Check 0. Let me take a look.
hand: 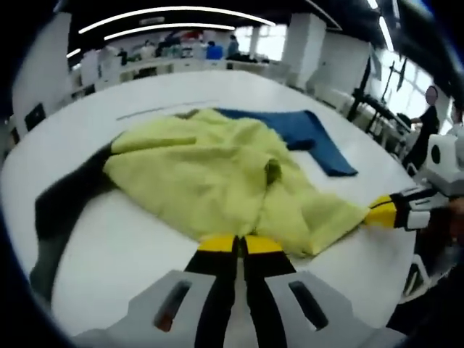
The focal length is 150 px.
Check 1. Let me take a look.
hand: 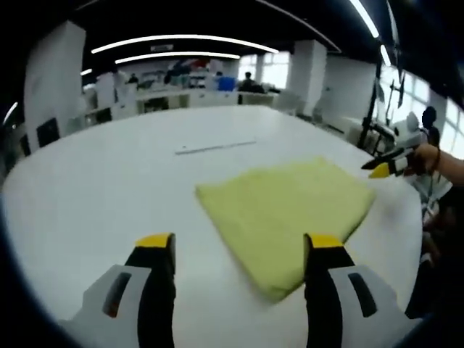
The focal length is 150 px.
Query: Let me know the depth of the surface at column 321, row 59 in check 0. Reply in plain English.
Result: It's 3.192 m away.
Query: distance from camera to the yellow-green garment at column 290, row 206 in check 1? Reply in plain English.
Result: It's about 0.235 m away.
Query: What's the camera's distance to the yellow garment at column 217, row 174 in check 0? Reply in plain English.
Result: Maybe 0.142 m.
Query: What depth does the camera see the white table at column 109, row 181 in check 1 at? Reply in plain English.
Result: Around 0.244 m.
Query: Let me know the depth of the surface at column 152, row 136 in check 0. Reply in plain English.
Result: I'd say 0.150 m.
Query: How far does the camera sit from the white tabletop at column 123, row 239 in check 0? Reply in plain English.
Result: Looks like 0.105 m.
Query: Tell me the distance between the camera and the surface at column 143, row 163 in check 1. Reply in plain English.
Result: Around 0.313 m.
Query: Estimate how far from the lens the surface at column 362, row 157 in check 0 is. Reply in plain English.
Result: I'd say 0.278 m.
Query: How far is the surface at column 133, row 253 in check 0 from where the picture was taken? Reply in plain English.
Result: Approximately 0.099 m.
